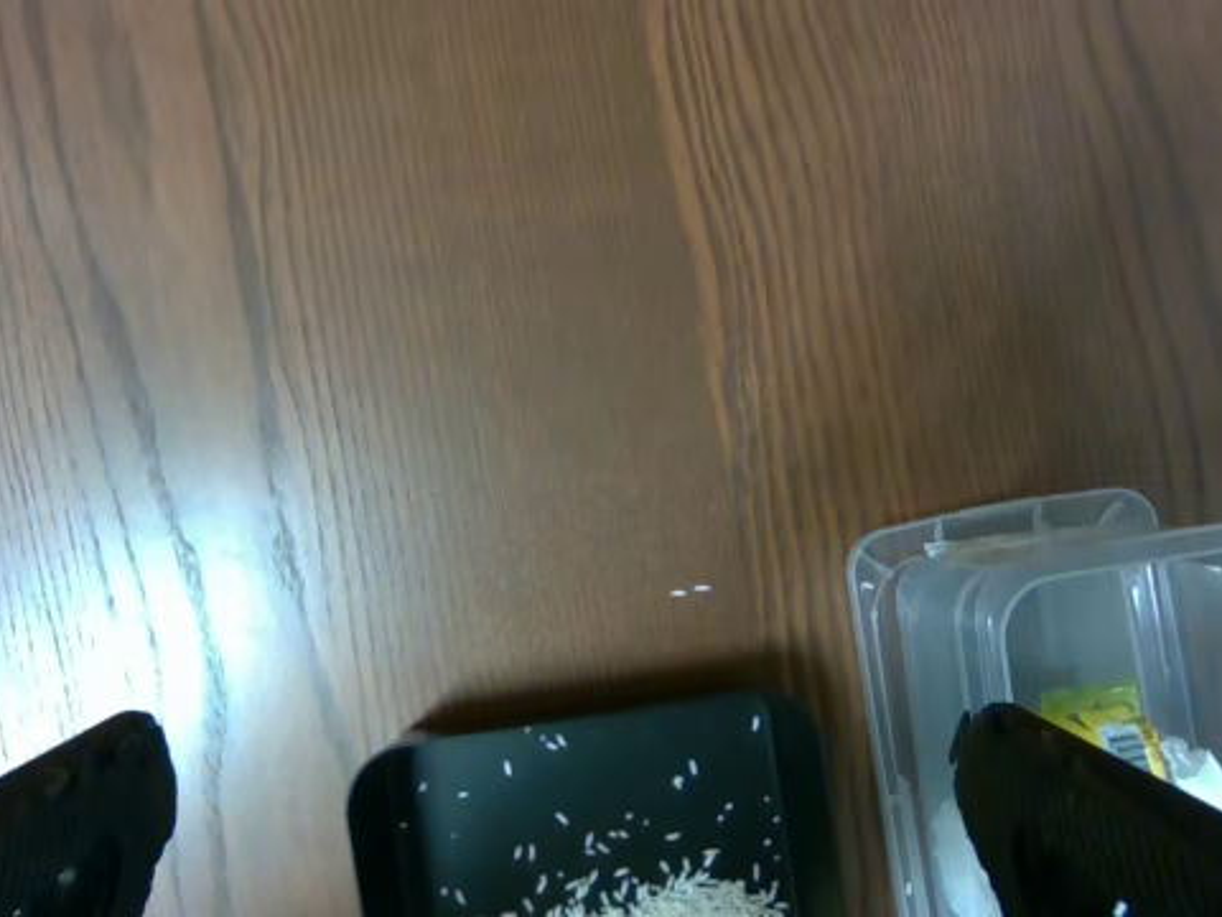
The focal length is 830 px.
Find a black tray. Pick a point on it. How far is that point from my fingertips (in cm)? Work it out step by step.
Where the fingertips would meet: at (549, 753), depth ≈ 9.5 cm
Black tray: at (599, 765), depth ≈ 36.2 cm
Ahead = object depth - fingertip depth = 36.2 - 9.5 = 26.7 cm
Right of the fingertips ≈ 1.9 cm
Down from the fingertips ≈ 10.0 cm
Distance = sqrt(ahead^2 + right^2 + down^2) = sqrt(26.7^2 + 1.9^2 + 10.0^2) = 28.6 cm
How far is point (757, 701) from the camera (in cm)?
36.4
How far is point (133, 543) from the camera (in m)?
0.36
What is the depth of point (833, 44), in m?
0.37
